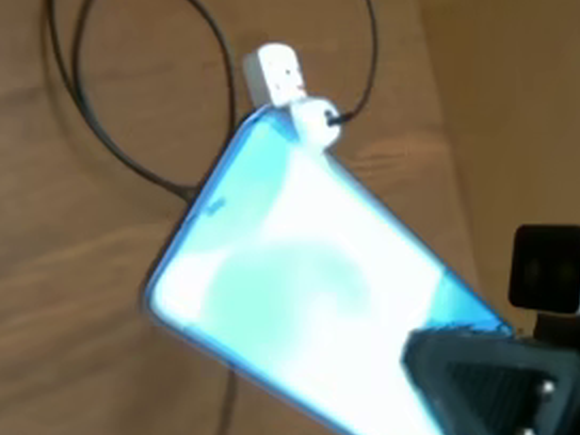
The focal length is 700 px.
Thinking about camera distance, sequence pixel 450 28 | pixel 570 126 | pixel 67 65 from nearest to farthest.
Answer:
pixel 67 65 < pixel 570 126 < pixel 450 28

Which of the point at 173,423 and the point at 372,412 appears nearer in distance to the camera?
the point at 372,412

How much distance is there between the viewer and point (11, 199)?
1.491 ft

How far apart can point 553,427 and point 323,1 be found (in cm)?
61.6

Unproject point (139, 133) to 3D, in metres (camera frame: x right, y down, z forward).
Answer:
(-0.119, -0.066, 0.551)

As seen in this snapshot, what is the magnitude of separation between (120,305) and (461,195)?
627 millimetres

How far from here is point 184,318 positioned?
0.20 meters

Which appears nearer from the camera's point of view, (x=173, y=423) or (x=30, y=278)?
(x=30, y=278)

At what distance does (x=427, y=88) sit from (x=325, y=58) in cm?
24.1

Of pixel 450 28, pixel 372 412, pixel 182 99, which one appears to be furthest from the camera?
pixel 450 28

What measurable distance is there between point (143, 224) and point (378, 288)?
0.33m

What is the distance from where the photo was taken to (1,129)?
0.46 metres

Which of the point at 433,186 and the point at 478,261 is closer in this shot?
the point at 433,186

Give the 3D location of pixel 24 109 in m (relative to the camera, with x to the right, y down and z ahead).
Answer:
(-0.181, -0.073, 0.473)

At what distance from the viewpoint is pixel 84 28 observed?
0.52 meters

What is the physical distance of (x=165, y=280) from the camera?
197mm

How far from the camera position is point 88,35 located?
0.53m

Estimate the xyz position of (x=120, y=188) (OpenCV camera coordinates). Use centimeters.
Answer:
(-12.9, -2.1, 52.6)

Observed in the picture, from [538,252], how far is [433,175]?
62.3cm

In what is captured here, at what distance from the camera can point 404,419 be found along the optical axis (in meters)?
0.25

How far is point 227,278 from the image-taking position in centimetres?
20.8

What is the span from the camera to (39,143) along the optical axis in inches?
18.80

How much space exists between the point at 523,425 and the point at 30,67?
39.1 centimetres
